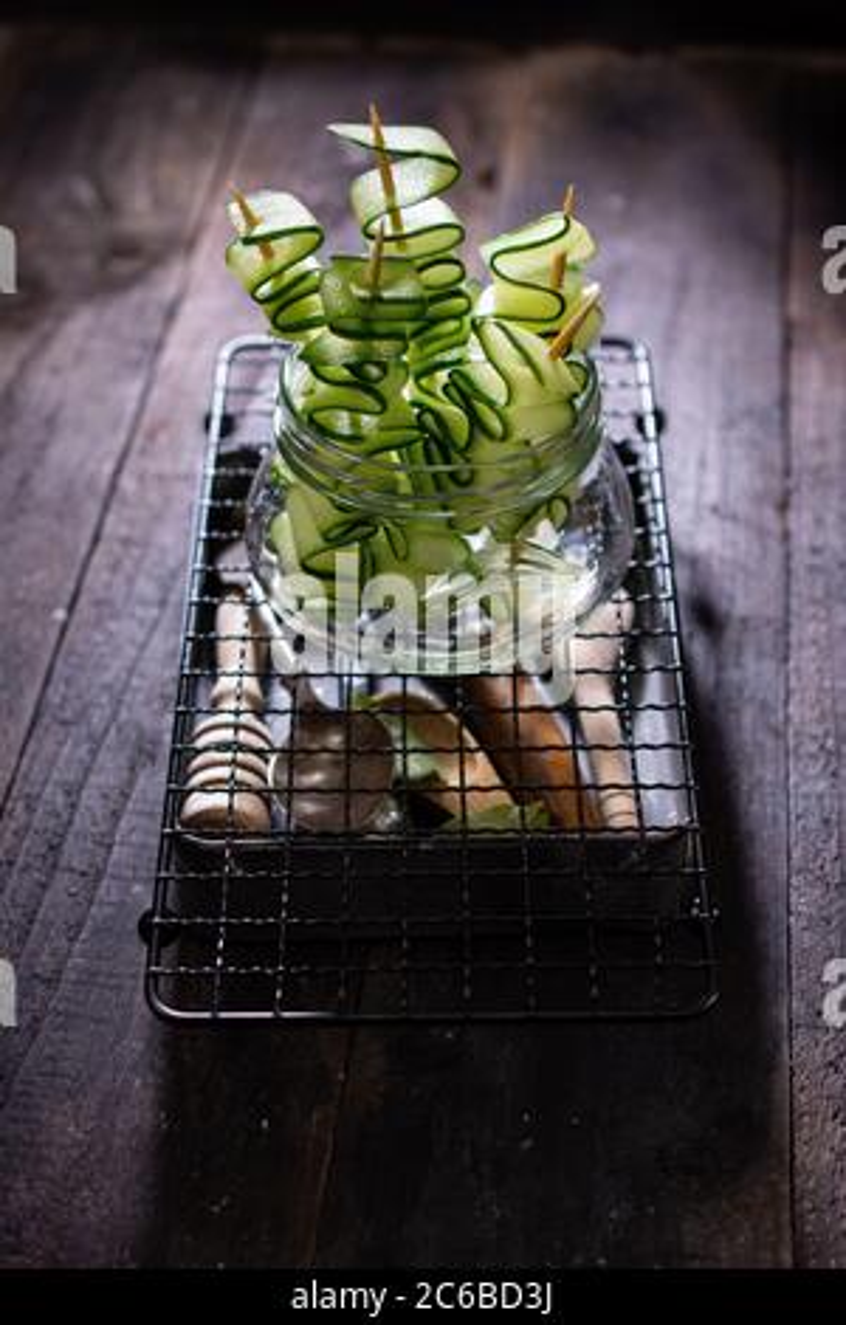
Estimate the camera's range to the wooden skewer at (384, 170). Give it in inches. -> 25.3
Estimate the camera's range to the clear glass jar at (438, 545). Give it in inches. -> 26.6
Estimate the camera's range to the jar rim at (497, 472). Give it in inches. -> 26.3
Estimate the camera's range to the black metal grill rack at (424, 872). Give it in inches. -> 26.7
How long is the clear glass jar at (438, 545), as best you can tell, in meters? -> 0.102
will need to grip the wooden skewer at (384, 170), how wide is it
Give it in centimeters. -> 0.3
